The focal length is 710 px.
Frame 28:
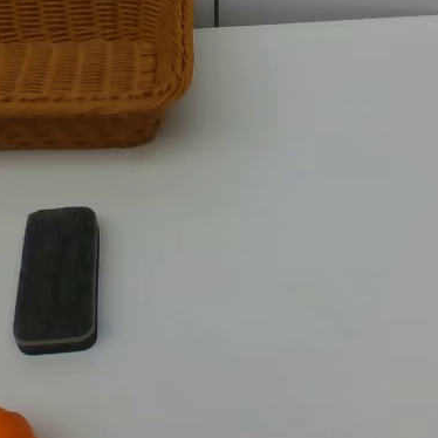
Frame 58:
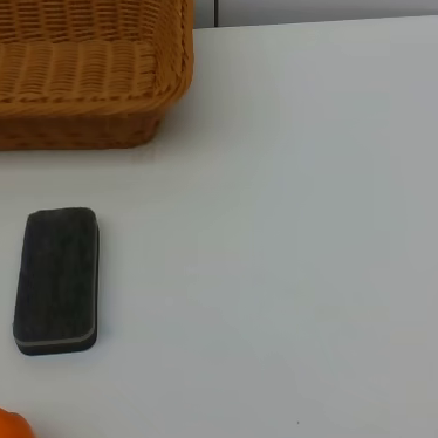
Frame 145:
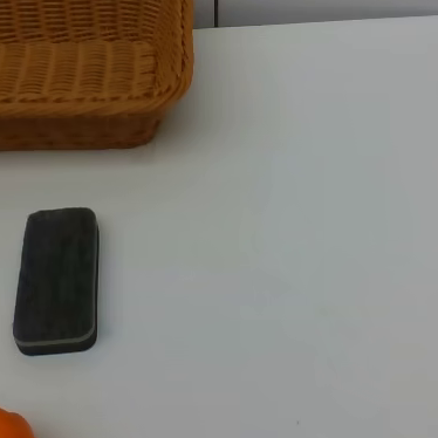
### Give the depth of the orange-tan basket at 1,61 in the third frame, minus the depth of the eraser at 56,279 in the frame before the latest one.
193 mm

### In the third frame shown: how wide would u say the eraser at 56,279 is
50 mm

